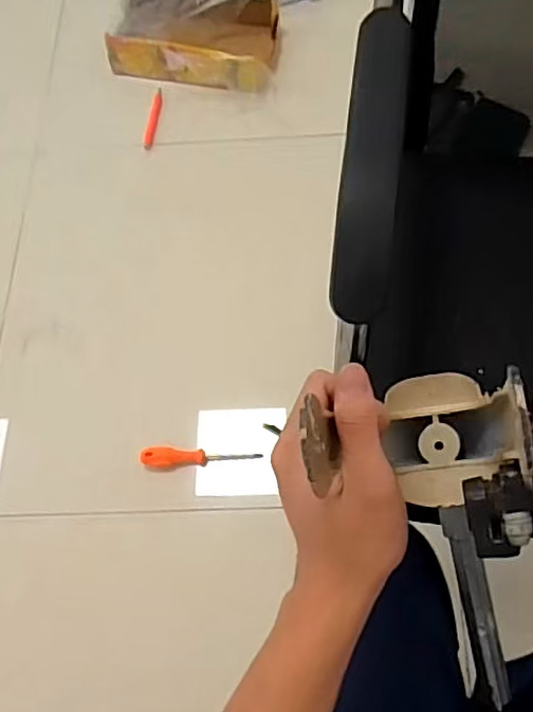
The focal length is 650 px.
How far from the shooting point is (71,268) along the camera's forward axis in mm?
1300

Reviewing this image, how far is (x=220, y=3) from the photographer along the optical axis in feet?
4.897

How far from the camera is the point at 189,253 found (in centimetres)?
129.2

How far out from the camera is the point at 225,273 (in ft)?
4.198

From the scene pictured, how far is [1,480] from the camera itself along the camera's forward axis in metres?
1.144

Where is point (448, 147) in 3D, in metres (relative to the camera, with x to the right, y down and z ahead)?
(0.363, -0.411, 1.308)

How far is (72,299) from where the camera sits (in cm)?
127.4

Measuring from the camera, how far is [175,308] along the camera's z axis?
4.158 ft

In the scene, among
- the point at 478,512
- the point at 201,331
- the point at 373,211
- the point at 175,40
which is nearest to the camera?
the point at 478,512

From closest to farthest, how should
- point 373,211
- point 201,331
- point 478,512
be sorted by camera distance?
point 478,512
point 373,211
point 201,331

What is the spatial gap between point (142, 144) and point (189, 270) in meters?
0.328

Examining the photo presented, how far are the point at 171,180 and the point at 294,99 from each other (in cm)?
32.2

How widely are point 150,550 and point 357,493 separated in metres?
0.810

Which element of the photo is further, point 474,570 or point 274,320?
point 274,320

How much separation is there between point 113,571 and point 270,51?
1.151 m

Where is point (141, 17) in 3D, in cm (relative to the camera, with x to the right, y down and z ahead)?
(-27.4, -74.3, 151.2)

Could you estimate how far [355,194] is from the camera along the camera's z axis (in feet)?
1.621

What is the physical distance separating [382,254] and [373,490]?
0.237 meters

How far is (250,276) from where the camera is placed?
1277 millimetres

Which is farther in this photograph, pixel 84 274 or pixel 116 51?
pixel 116 51

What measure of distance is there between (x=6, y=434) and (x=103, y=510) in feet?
0.759

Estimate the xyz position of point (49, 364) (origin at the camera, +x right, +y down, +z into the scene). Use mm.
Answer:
(-402, 18, 1232)

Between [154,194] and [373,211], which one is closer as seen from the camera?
[373,211]
